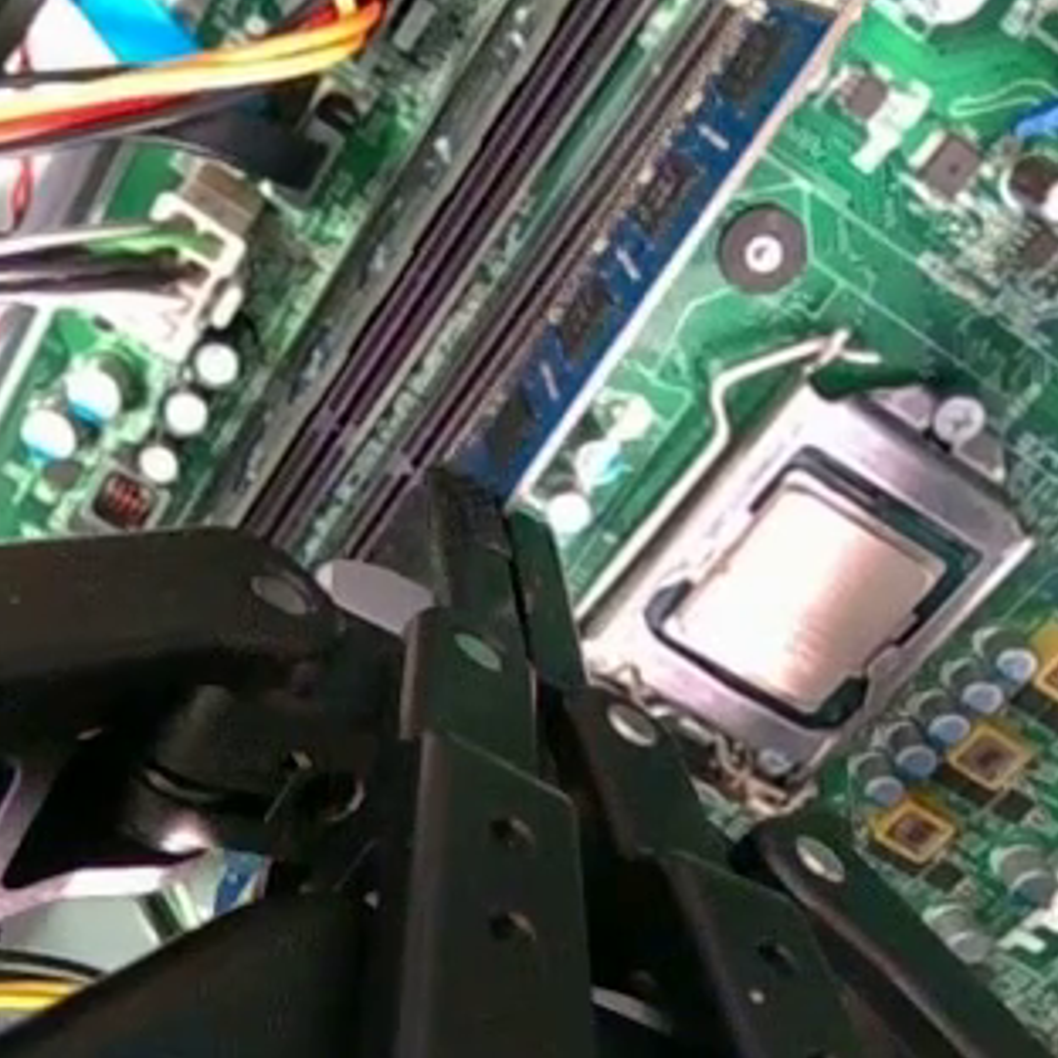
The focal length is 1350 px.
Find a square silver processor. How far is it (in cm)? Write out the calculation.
Position in the image: (822, 588)
Opposite edges: (739, 677), (875, 521)
Size in the image = √((875 − 739)² + (677 − 521)²) = 207 px
Physical size ≈ 3.2 cm
Distance = focal length × physical size / size in the image = 1350 × 3.2 / 207 = 20.9 cm
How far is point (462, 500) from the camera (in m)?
0.164
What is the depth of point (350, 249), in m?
0.182
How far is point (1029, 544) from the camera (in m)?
0.200
